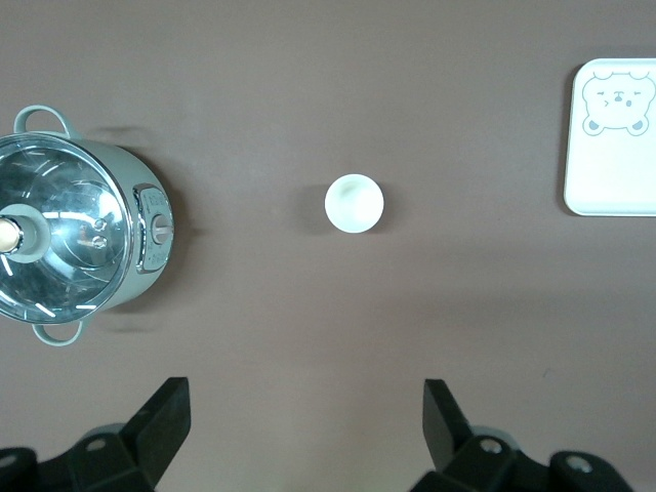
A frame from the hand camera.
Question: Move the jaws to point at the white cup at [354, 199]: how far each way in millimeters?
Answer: Right: 40 mm, then up: 98 mm

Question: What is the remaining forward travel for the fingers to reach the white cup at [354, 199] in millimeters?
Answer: 370 mm

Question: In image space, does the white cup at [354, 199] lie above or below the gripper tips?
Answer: Above

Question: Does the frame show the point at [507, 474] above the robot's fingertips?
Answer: No

